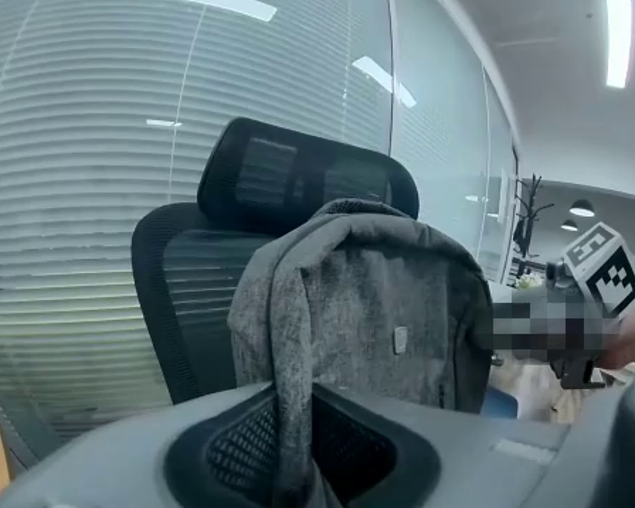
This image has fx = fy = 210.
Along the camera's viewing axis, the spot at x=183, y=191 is 33.2 cm out.
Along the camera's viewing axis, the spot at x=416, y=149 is 67.3 cm out.
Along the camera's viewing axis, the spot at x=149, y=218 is 22.7 cm out.
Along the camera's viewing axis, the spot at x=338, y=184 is 35.6 cm out.
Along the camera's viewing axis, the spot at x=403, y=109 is 61.0 cm out.
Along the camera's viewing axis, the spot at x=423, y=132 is 69.1 cm out.
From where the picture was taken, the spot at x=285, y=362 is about 8.6 cm away.
